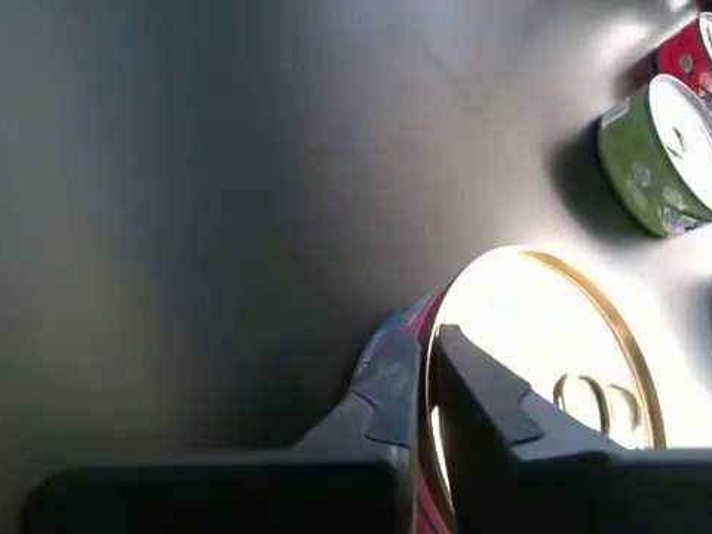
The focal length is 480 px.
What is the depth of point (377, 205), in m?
0.148
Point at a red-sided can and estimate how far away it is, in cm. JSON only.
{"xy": [703, 57], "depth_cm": 32.2}
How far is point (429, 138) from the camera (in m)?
0.171
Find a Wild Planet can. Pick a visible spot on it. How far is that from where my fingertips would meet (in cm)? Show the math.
Where the fingertips would meet: pixel (429, 350), depth ≈ 10.9 cm
Wild Planet can: pixel (666, 157), depth ≈ 22.8 cm
Forward = object depth − fingertip depth = 22.8 − 10.9 = 11.9 cm
Right of the fingertips ≈ 12.5 cm
Down from the fingertips ≈ -7.1 cm
Straight-line distance = √(forward² + right² + down²) = √(11.9² + 12.5² + (-7.1)²) = 18.7 cm
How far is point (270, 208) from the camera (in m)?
0.128
